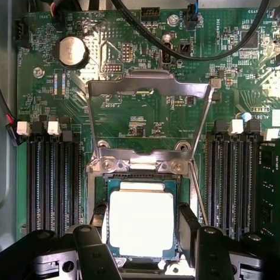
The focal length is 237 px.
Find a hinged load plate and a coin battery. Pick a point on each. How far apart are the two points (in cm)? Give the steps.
Hinged load plate: pixel (149, 84), depth ≈ 11.3 cm
Coin battery: pixel (72, 51), depth ≈ 16.1 cm
Gap across the image ≈ 5.9 cm
Depth gap = 16.1 − 11.3 = 4.8 cm
Distance = √(gap across the image² + depth gap²) = √(5.9² + 4.8²) = 7.6 cm
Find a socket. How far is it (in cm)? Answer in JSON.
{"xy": [141, 168], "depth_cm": 15.7}
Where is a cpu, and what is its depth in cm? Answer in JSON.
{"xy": [142, 225], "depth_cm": 15.6}
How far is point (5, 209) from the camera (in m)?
0.16
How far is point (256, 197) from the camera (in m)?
0.15
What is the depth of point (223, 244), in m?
0.09
